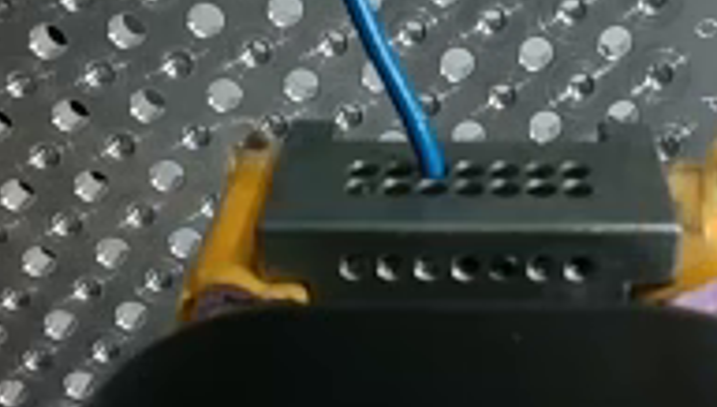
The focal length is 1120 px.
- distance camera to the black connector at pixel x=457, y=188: 12.3 cm.
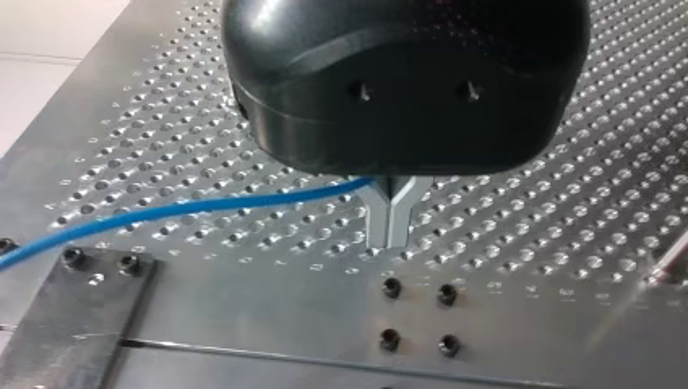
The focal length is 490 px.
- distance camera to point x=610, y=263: 29.0 cm.
